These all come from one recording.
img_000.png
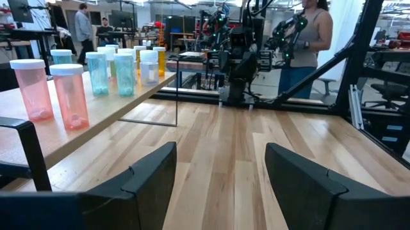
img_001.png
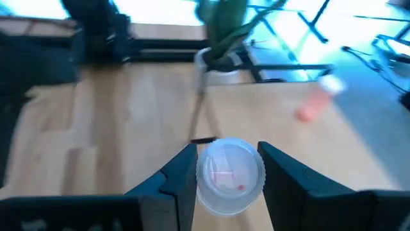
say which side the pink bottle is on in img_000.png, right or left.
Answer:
Left.
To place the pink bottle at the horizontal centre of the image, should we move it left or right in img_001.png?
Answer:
Left.
